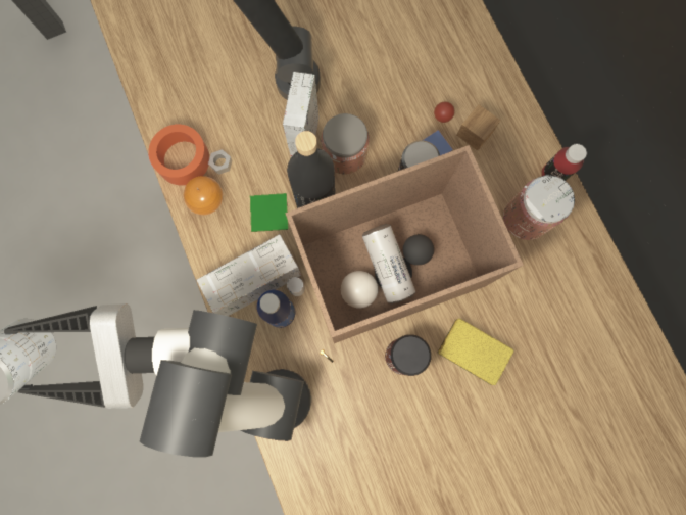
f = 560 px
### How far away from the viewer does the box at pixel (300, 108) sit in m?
0.934 metres

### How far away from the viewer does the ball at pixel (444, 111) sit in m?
1.075 metres

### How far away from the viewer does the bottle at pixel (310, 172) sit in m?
0.852 metres

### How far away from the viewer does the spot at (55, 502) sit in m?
1.856 metres

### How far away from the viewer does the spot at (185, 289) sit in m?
1.995 metres

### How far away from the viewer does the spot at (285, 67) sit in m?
0.998 metres

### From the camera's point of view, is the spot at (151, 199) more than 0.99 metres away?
yep

